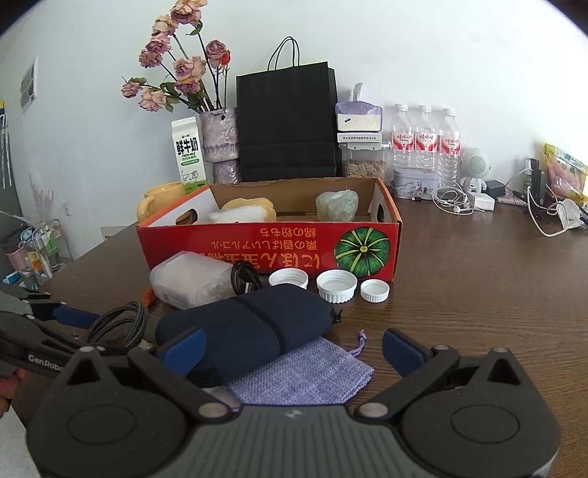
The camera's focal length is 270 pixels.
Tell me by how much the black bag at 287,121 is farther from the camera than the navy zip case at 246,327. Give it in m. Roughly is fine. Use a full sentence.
The depth offset of the black bag at 287,121 relative to the navy zip case at 246,327 is 0.42 metres.
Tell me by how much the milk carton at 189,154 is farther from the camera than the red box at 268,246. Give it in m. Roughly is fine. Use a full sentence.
The depth offset of the milk carton at 189,154 relative to the red box at 268,246 is 0.36 metres.
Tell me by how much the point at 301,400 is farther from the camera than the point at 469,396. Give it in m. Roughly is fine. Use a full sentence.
The depth offset of the point at 301,400 relative to the point at 469,396 is 0.11 metres.
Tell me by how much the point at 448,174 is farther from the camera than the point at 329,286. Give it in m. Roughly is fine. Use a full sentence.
The depth offset of the point at 448,174 relative to the point at 329,286 is 0.31 metres.
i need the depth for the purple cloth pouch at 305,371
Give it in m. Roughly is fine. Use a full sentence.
The depth at the purple cloth pouch at 305,371 is 0.18 metres.
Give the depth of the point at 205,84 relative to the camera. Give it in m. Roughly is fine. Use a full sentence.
The distance between the camera and the point at 205,84 comes out to 0.63 metres.
